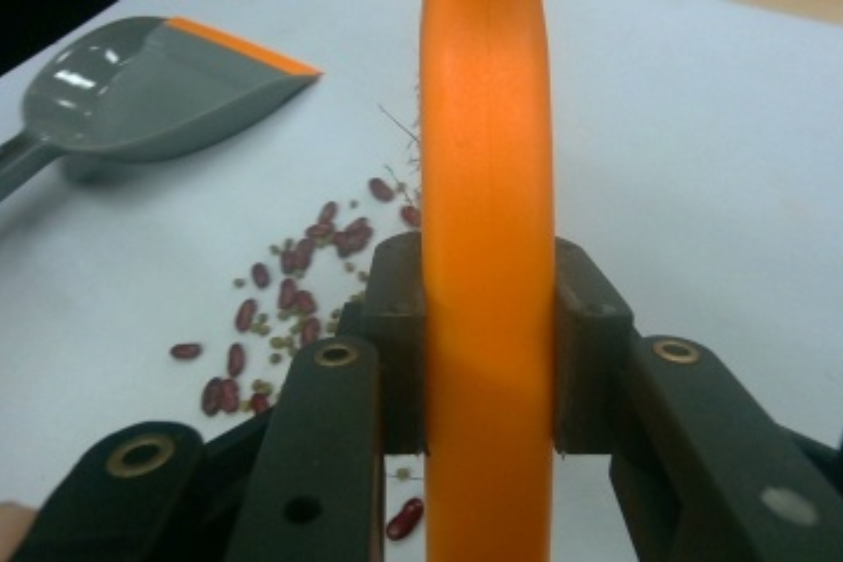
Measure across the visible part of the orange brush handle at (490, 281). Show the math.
Actual size ≈ 1.9 cm
Edges: (425, 281), (553, 281)
Size in pixels = 553 - 425 = 128 px
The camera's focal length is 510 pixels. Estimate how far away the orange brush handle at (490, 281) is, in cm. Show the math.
Depth = focal length * actual size / size in pixels = 510 * 1.9 / 128 = 7.6 cm
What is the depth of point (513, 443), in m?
0.076
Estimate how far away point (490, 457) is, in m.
0.077
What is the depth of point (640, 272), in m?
0.223
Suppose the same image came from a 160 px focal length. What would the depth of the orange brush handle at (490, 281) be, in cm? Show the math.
Depth = focal length * actual size / size in pixels = 160 * 1.9 / 128 = 2.4 cm
